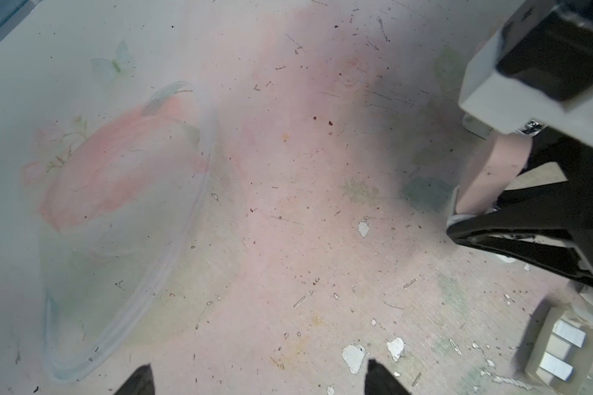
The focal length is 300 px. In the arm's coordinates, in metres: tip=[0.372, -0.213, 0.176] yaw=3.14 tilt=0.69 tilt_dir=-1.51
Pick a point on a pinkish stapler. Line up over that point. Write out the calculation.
Pinkish stapler: at (489, 175)
Where the gripper would land: (264, 312)
Gap right in the image ≈ 0.124 m
Gap up in the image ≈ 0.077 m
Image right, in the arm's axes = (cos(yaw), sin(yaw)) = (cos(3.14), sin(3.14)) = (-1.000, 0.002)
Image up, in the arm's axes = (-sin(yaw), cos(yaw)) = (-0.002, -1.000)
Move = gap right · image right + gap up · image up = 0.124 · (-1.000, 0.002) + 0.077 · (-0.002, -1.000) = (-0.124, -0.077) m
New position = tip + move = (0.372, -0.213) + (-0.124, -0.077) = (0.248, -0.290) m
Distance to move = √((-0.124)² + (-0.077)²) = 0.146 m
Lined up to begin with (within 0.02 m)? 0.146 ≥ 0.02, so no
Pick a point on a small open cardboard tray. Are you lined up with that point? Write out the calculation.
Small open cardboard tray: at (548, 386)
Where the gripper would land: (264, 312)
Gap right in the image ≈ 0.222 m
Gap up in the image ≈ -0.052 m
Image right, in the arm's axes = (cos(yaw), sin(yaw)) = (cos(3.14), sin(3.14)) = (-1.000, 0.002)
Image up, in the arm's axes = (-sin(yaw), cos(yaw)) = (-0.002, -1.000)
Move = gap right · image right + gap up · image up = 0.222 · (-1.000, 0.002) + (-0.052) · (-0.002, -1.000) = (-0.222, 0.052) m
New position = tip + move = (0.372, -0.213) + (-0.222, 0.052) = (0.150, -0.161) m
Distance to move = √((-0.222)² + 0.052²) = 0.228 m
Lined up (within 0.02 m)? 0.228 ≥ 0.02, so no
